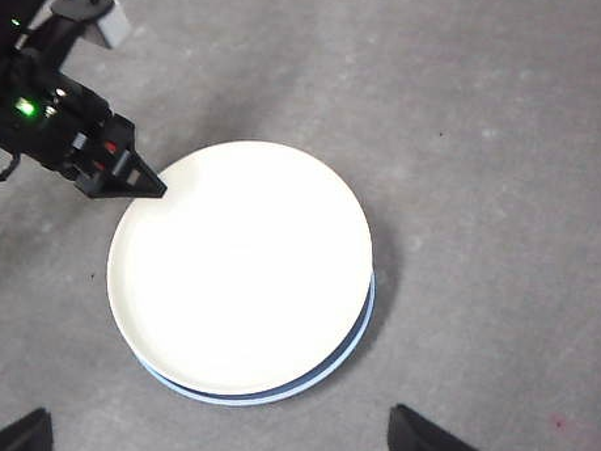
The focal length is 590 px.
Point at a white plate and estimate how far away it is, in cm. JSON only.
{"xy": [240, 273], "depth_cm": 46.5}
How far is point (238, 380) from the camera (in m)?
0.417
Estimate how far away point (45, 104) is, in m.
0.383
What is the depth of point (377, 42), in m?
0.616
